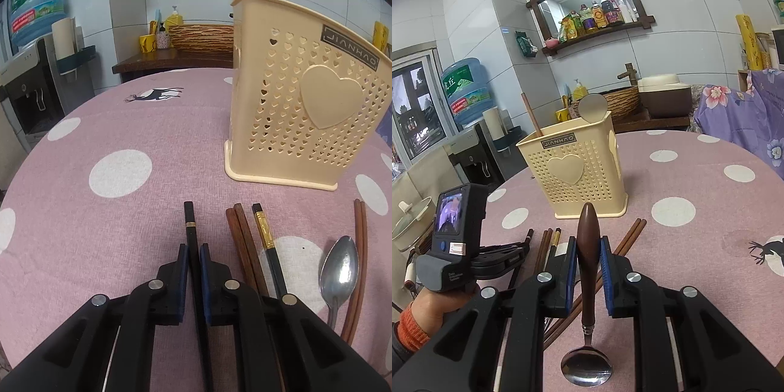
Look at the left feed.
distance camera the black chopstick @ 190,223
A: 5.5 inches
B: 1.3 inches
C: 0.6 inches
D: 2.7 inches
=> A
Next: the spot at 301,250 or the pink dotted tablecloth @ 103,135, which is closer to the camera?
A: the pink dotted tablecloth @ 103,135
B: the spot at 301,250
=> B
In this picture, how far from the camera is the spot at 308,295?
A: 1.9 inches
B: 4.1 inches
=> B
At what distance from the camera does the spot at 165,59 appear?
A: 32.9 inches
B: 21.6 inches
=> B
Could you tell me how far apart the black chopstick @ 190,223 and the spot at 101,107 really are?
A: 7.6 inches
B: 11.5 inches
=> B
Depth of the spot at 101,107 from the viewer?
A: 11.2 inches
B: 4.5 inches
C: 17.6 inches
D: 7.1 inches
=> A
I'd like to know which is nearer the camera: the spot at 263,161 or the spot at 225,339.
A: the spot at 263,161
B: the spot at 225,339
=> B
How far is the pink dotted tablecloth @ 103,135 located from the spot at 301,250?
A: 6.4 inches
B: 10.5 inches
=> B
